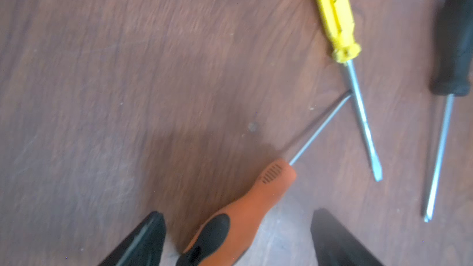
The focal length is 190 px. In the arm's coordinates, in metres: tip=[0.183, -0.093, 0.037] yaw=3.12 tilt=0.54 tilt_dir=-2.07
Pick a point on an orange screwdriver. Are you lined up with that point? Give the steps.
Orange screwdriver: at (224, 237)
Going straight down, the gripper lands at: (228, 190)
Offset right in the picture ≈ -0.007 m
Offset up in the picture ≈ -0.014 m
Picture right, in the arm's axes = (cos(yaw), sin(yaw)) = (cos(3.12), sin(3.12)) = (-1.000, 0.022)
Picture up, in the arm's axes = (-sin(yaw), cos(yaw)) = (-0.022, -1.000)
Move = offset right × picture right + offset up × picture up = -0.007 × (-1.000, 0.022) + (-0.014) × (-0.022, -1.000) = (0.007, 0.014) m
Goal = tip + move = (0.183, -0.093) + (0.007, 0.014) = (0.190, -0.079) m
Distance to move = √(0.007² + 0.014²) = 0.016 m
Lined up (within 0.02 m)? 0.016 < 0.02, so yes
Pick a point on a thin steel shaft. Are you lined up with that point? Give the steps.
Thin steel shaft: at (431, 197)
Going straight down, the gripper lands at: (228, 190)
Offset right in the picture ≈ 0.180 m
Offset up in the picture ≈ -0.024 m
Picture right, in the arm's axes = (cos(yaw), sin(yaw)) = (cos(3.12), sin(3.12)) = (-1.000, 0.022)
Picture up, in the arm's axes = (-sin(yaw), cos(yaw)) = (-0.022, -1.000)
Move = offset right × picture right + offset up × picture up = 0.180 × (-1.000, 0.022) + (-0.024) × (-0.022, -1.000) = (-0.179, 0.028) m
Goal = tip + move = (0.183, -0.093) + (-0.179, 0.028) = (0.004, -0.065) m
Distance to move = √((-0.179)² + 0.028²) = 0.181 m
Lined up (within 0.02 m)? 0.181 ≥ 0.02, so no
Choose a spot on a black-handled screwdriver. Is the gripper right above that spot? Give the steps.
Black-handled screwdriver: at (464, 15)
Going straight down, the gripper lands at: (228, 190)
Offset right in the picture ≈ 0.181 m
Offset up in the picture ≈ 0.115 m
Picture right, in the arm's axes = (cos(yaw), sin(yaw)) = (cos(3.12), sin(3.12)) = (-1.000, 0.022)
Picture up, in the arm's axes = (-sin(yaw), cos(yaw)) = (-0.022, -1.000)
Move = offset right × picture right + offset up × picture up = 0.181 × (-1.000, 0.022) + 0.115 × (-0.022, -1.000) = (-0.184, -0.111) m
Goal = tip + move = (0.183, -0.093) + (-0.184, -0.111) = (-0.001, -0.204) m
Distance to move = √((-0.184)² + (-0.111)²) = 0.215 m
Lined up (within 0.02 m)? 0.215 ≥ 0.02, so no
